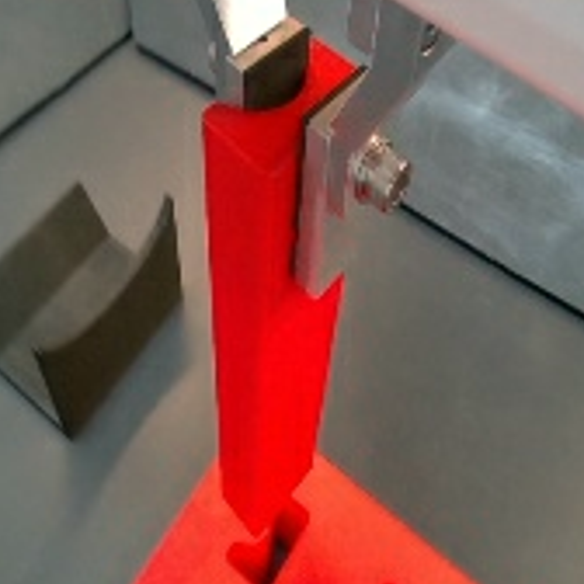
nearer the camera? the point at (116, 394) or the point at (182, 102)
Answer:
the point at (116, 394)
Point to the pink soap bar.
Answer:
not found
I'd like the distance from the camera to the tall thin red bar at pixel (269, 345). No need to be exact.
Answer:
16 centimetres
